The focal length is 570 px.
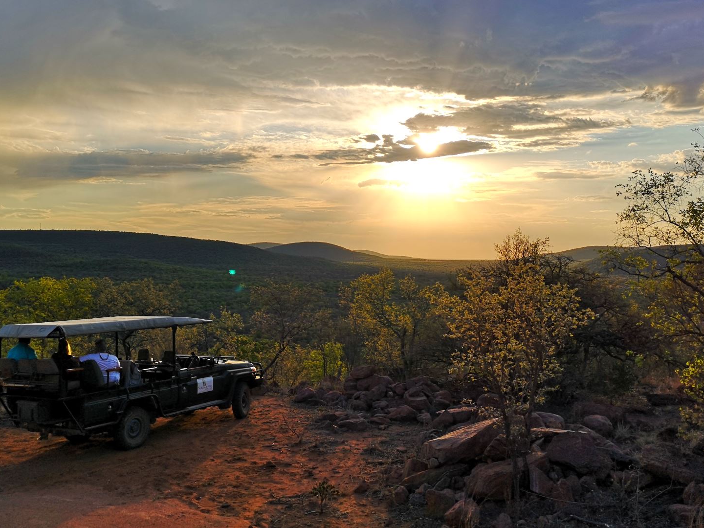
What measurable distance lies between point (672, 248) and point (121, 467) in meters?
10.0

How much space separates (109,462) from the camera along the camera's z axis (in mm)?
10202

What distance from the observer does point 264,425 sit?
534 inches

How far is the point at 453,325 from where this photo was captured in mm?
9816

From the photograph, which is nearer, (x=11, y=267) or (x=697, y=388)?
(x=697, y=388)

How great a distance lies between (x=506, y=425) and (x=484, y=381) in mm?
2500

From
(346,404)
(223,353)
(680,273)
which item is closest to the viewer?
(680,273)

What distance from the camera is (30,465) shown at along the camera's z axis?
10042mm

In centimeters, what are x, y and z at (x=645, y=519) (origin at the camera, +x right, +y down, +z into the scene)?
(386, 337, 764)

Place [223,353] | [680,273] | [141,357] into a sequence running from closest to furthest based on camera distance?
[680,273] < [141,357] < [223,353]

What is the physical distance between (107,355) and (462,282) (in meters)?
10.3

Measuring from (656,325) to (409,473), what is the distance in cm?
468

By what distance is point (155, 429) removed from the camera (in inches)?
496

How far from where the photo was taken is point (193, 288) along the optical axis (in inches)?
2368

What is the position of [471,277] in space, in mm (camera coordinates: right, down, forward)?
(3761, 445, 18142)

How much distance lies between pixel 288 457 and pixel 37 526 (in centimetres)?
516

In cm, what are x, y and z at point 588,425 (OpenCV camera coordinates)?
(471, 323, 1155)

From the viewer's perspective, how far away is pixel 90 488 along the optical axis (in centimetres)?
877

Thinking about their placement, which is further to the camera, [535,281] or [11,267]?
[11,267]

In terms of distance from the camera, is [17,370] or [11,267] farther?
[11,267]

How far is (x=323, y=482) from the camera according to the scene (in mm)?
8911

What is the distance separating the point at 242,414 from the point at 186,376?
214 centimetres

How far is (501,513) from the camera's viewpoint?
7840mm
